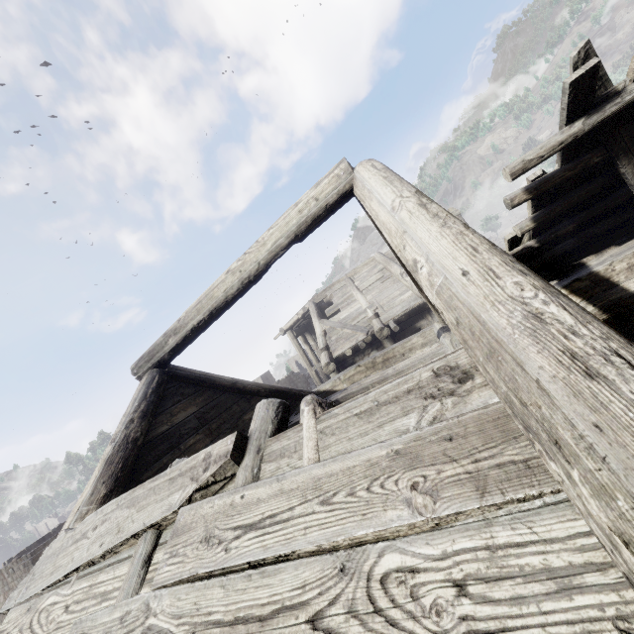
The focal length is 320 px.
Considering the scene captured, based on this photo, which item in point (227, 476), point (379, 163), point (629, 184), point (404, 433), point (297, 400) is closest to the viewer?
point (404, 433)

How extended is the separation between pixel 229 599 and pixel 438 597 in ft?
3.03

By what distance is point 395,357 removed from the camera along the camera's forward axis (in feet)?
28.8

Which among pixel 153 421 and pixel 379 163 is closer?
pixel 379 163

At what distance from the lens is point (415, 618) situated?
1.05 meters

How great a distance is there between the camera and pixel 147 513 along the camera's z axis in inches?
91.0

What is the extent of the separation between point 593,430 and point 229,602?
158 centimetres

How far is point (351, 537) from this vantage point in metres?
1.37

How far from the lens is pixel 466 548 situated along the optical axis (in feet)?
3.73

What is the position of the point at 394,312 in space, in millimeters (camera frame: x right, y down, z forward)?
(3101, -178, 12641)

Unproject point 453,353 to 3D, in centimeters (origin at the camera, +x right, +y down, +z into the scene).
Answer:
(82, 22, 190)

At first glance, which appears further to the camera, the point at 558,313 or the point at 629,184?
the point at 629,184

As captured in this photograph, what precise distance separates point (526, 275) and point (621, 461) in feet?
2.78

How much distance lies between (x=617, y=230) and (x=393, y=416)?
316 inches

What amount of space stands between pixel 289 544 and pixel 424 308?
1227 centimetres

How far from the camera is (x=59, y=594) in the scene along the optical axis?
247cm

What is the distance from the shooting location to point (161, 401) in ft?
17.5

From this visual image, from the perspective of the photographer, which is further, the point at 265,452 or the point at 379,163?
the point at 379,163

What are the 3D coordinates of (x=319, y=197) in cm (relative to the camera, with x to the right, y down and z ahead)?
(3, -152, 403)

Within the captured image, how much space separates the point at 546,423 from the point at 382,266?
51.3 ft

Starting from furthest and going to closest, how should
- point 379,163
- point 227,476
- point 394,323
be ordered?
point 394,323 > point 379,163 > point 227,476

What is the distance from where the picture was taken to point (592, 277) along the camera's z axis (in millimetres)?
5238

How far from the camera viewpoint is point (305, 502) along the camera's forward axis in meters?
1.62
